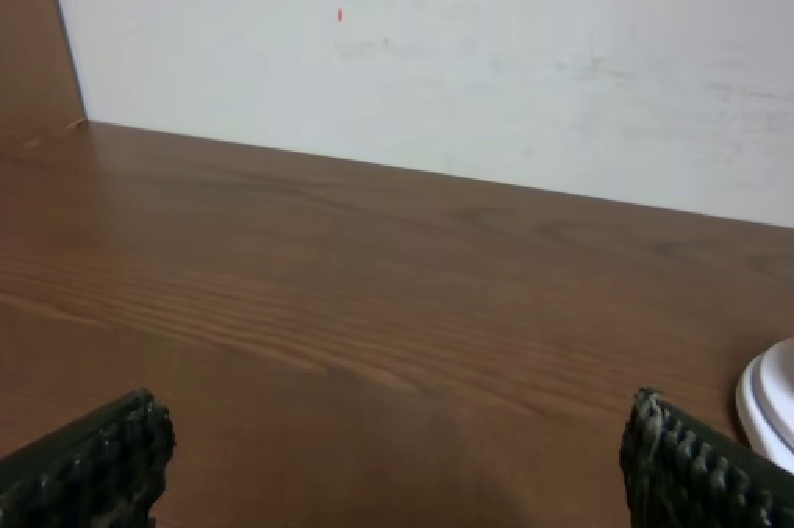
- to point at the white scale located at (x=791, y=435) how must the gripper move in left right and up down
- right 21.0 cm and down 13.9 cm
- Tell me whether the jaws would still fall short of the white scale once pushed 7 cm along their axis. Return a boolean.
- true
